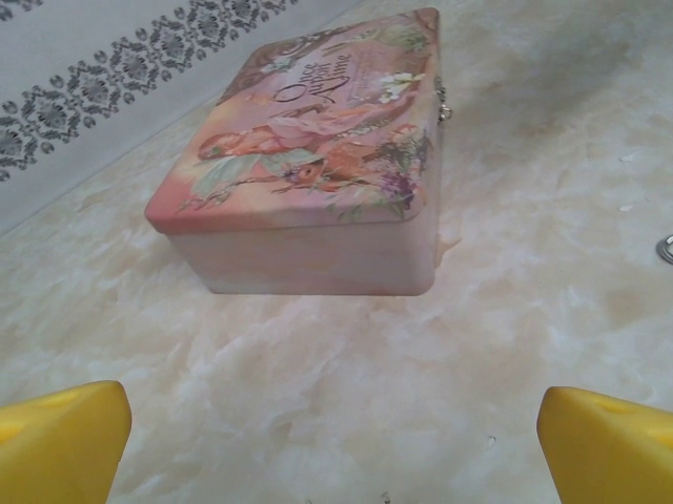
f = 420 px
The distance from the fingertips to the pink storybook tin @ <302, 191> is 0.154 meters.
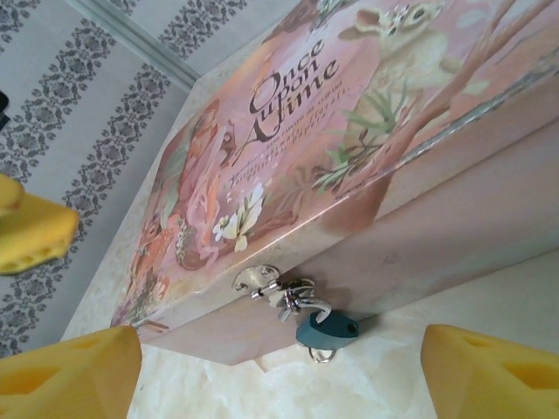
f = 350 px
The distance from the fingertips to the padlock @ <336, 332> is 0.080 meters.
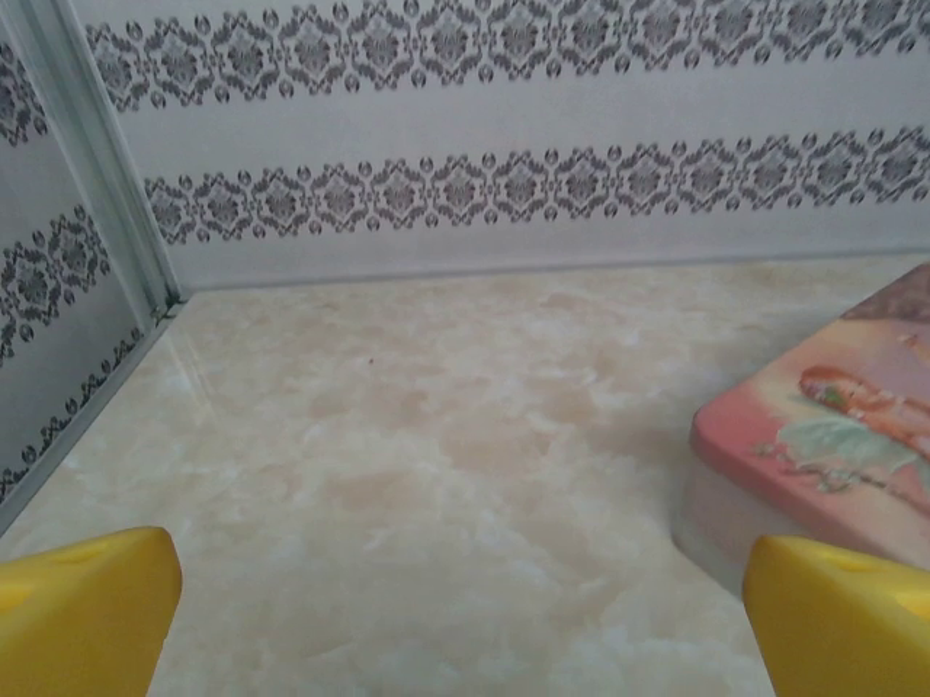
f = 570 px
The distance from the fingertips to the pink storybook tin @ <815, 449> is 0.206 meters.
